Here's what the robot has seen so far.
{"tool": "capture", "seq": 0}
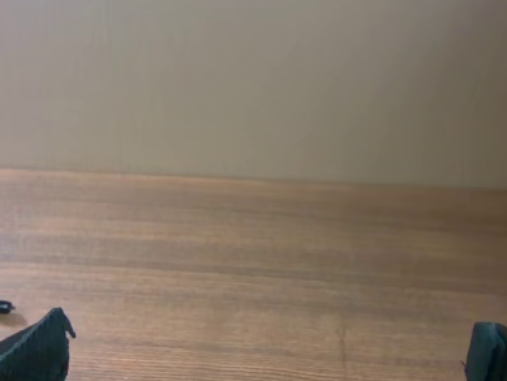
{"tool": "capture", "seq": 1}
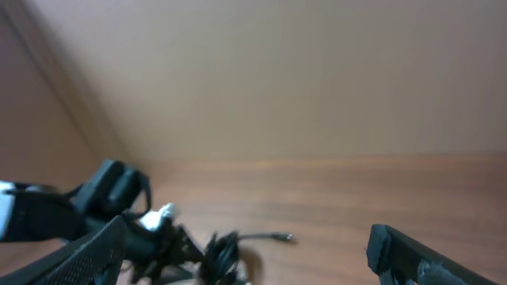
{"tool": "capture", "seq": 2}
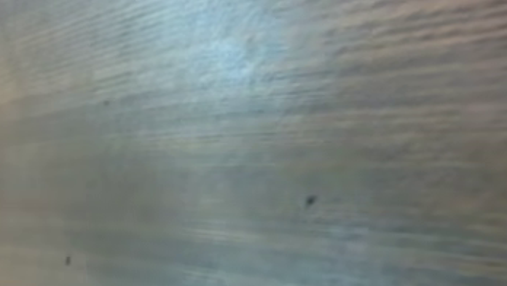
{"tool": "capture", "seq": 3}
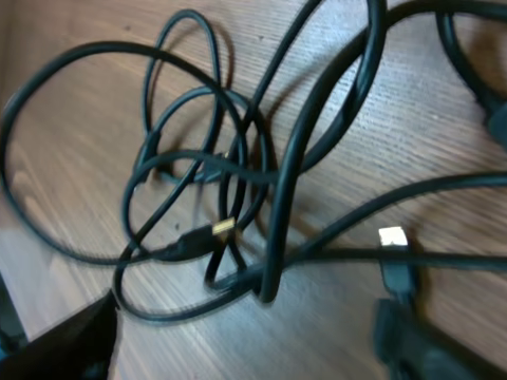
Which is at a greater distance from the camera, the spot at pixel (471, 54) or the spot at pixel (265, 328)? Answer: The spot at pixel (265, 328)
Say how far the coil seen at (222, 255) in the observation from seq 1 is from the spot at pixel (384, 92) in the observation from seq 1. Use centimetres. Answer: 45.4 centimeters
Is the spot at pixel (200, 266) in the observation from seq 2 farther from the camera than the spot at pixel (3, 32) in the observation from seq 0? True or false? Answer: False
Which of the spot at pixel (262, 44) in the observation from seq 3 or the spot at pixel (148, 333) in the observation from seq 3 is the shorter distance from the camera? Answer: The spot at pixel (262, 44) in the observation from seq 3
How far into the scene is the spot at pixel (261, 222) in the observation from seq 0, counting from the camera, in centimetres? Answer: 51.7 centimeters
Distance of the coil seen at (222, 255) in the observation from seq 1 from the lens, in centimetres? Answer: 43.4 centimeters
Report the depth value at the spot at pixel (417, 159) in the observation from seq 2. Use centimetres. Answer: 14.6 centimeters
